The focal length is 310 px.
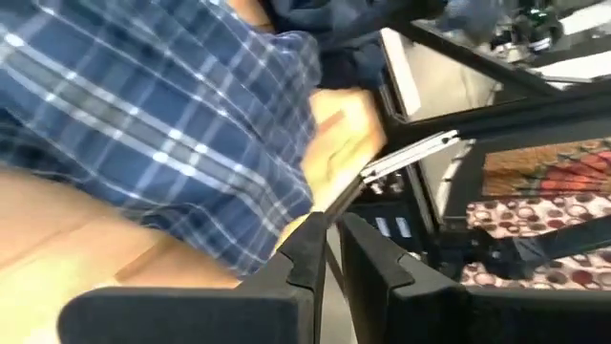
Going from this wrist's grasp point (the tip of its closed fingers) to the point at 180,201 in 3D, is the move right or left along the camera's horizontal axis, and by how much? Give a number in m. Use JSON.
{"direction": "left", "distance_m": 0.092}

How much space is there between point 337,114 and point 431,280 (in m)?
0.38

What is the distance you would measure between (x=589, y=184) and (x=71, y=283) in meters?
3.23

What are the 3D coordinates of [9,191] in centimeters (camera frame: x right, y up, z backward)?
(-17.1, -1.0, -17.5)

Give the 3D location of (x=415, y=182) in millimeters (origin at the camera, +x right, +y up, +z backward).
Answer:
(195, -13, -557)

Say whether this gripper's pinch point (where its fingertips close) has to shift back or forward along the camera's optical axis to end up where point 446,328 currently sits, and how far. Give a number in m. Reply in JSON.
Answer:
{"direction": "back", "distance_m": 0.068}

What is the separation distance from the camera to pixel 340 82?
390mm

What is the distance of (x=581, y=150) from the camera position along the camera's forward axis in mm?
2625

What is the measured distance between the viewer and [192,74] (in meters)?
0.20

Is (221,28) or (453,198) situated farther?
(453,198)

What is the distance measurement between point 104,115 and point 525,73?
17.25 inches

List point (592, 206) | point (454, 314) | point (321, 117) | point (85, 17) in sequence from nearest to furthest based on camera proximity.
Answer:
1. point (454, 314)
2. point (85, 17)
3. point (321, 117)
4. point (592, 206)

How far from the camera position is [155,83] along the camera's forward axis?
189 mm

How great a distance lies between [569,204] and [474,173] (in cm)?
90.9

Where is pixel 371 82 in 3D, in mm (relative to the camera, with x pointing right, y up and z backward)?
(86, 124, -417)

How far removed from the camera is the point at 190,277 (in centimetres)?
24.8

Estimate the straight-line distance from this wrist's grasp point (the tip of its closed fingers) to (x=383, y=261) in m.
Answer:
0.04

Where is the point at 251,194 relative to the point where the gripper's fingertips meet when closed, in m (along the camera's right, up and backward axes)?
(-0.052, 0.004, -0.122)

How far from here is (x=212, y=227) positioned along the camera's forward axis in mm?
223

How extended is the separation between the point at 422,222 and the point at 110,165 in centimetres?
51.6

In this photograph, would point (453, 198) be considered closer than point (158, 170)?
No

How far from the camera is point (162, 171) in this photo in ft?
0.62

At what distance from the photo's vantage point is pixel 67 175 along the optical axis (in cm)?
18.5

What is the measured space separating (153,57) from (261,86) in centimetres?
8.6

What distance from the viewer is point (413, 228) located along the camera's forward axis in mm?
575

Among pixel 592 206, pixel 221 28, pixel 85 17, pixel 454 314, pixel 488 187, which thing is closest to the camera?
pixel 454 314
